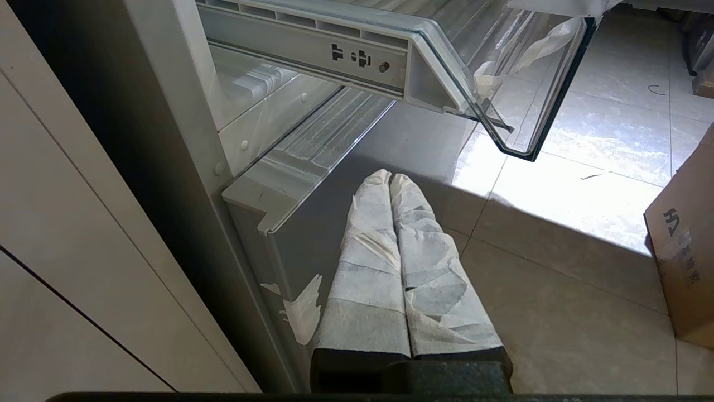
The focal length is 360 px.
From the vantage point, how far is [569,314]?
0.993 metres

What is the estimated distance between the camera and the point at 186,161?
222 mm

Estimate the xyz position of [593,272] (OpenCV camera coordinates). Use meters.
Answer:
(0.700, 0.196, 1.073)

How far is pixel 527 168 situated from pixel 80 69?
54.94 inches

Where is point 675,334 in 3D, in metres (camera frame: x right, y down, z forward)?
(0.845, 0.340, 0.958)

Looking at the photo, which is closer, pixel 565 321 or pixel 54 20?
pixel 54 20

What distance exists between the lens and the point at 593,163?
4.458 feet

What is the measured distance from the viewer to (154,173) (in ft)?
0.815

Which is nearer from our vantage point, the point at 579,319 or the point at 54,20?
the point at 54,20

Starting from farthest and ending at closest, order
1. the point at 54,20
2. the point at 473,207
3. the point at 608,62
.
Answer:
the point at 608,62
the point at 473,207
the point at 54,20

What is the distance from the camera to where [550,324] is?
97.8 cm

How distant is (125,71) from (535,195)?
4.287 ft

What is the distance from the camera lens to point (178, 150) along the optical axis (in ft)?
0.714

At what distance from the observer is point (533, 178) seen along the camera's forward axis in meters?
1.313

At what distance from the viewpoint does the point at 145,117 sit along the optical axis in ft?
0.684

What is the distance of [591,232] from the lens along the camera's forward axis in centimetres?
116.3

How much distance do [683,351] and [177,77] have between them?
1269 mm

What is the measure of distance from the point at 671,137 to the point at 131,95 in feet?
6.165

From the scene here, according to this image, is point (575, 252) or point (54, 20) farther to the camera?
point (575, 252)

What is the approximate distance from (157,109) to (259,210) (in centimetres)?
9.1

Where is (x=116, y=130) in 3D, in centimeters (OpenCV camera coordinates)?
(-15.3, -4.8, 22.9)

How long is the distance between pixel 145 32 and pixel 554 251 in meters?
1.207

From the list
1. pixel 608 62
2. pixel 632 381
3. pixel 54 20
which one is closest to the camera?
pixel 54 20
